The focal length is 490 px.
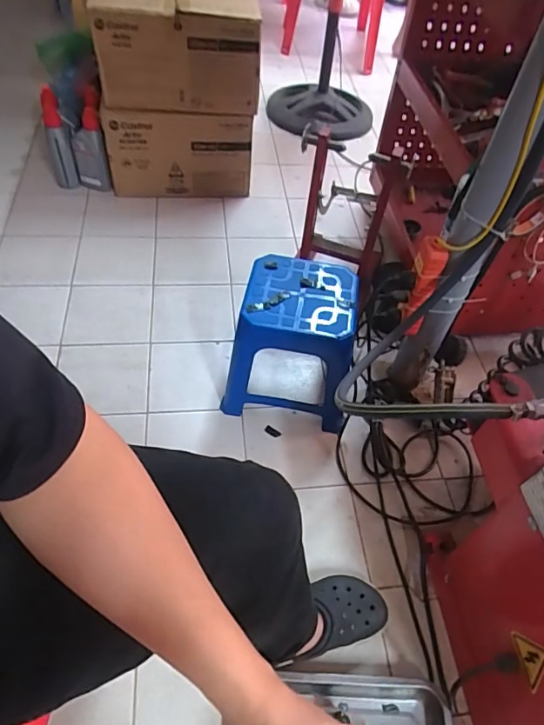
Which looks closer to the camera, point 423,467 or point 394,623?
point 394,623

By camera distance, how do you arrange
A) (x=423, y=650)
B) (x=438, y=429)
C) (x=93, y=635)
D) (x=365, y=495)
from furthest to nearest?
(x=438, y=429) → (x=365, y=495) → (x=423, y=650) → (x=93, y=635)

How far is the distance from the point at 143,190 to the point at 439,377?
3.674 ft

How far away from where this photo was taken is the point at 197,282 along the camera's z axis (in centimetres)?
136.0

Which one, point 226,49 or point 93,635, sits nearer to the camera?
point 93,635

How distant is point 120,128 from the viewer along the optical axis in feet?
4.75

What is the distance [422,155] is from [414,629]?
4.500ft

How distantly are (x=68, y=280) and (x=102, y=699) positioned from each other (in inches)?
39.84

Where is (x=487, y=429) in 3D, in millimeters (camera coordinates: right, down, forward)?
(323, 102, 720)

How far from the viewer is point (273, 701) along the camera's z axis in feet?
0.97

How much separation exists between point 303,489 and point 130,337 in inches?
22.54

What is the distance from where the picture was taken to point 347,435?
1.05m

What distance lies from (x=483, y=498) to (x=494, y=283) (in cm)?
47.4

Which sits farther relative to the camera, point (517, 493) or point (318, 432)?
point (318, 432)

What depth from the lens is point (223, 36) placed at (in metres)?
1.30

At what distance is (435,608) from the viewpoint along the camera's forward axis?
831 mm

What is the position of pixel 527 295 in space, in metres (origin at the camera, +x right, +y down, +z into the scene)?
(0.592, -0.155, 1.137)

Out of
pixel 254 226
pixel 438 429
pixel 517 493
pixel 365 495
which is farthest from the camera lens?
pixel 254 226

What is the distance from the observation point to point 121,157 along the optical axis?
152.3cm

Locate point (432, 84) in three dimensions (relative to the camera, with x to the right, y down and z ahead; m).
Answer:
(0.441, -0.759, 1.394)

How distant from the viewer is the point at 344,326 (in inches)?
36.55

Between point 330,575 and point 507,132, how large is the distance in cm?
75.9

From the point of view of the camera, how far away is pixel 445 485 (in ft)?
3.25
